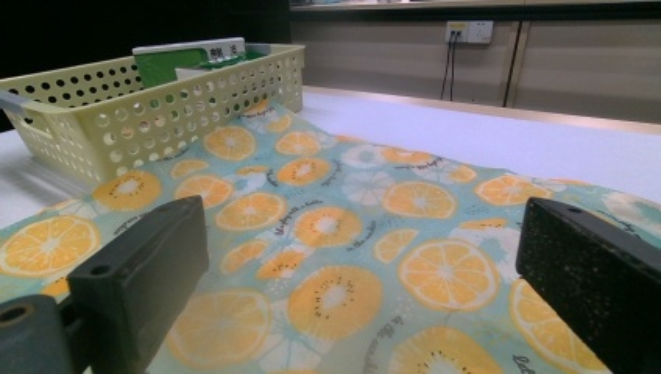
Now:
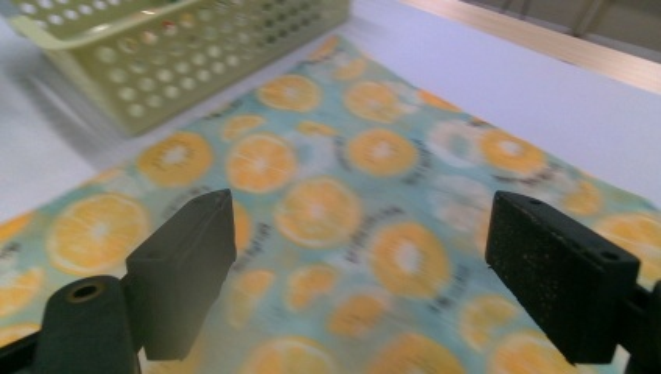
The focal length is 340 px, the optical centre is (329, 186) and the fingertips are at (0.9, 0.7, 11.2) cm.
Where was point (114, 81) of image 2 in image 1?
[105, 143]
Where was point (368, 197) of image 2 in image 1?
[293, 197]
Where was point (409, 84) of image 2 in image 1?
[327, 133]
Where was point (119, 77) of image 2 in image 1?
[109, 140]
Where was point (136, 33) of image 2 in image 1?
[129, 104]
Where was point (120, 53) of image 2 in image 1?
[114, 120]
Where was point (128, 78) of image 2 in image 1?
[117, 142]
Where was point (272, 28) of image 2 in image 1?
[238, 111]
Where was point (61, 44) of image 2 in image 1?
[68, 109]
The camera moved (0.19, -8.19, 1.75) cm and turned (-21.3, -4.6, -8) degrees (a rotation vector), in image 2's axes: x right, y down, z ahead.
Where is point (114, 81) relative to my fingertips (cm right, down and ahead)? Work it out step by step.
Same point in image 1: (105, 143)
Lens distortion: small
Without the rotation = (105, 143) rotated by (21.3, 4.6, 8) degrees = (132, -26)
Disparity in y = -26 - 81 = -107 px
Pixels from centre = -26 - 186 = -212 px
Depth = (focal length * move down - pixels from centre * move ahead) / disparity = (340 * (-8.19) - (-212) * 1.75) / (-107) = (-2784.6 - (-371)) / (-107) = -2413.6 / (-107) = 22.6 cm
Right of the camera: about -14.5 cm
Down from the camera: about -7.0 cm
From the fingertips = (right, down, depth) - fingertips = (-14.5, -7.0, 22.6) - (0.9, 0.7, 11.2) = (-15.4, -7.7, 11.4) cm
Between the fingers? no
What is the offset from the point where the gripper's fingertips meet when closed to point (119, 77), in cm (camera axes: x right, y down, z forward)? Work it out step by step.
Same point in image 1: (109, 140)
Lens distortion: small
Without the rotation = (109, 140) rotated by (21.3, 4.6, 8) degrees = (136, -29)
Disparity in y = -29 - 77 = -106 px
Pixels from centre = -29 - 186 = -215 px
Depth = (focal length * move down - pixels from centre * move ahead) / disparity = (340 * (-8.19) - (-215) * 1.75) / (-106) = (-2784.6 - (-376.25)) / (-106) = -2408.35 / (-106) = 22.7 cm
Right of the camera: about -14.2 cm
Down from the camera: about -7.4 cm
From the fingertips = (right, down, depth) - fingertips = (-14.2, -7.4, 22.7) - (0.9, 0.7, 11.2) = (-15.1, -8.1, 11.5) cm
Between the fingers? no
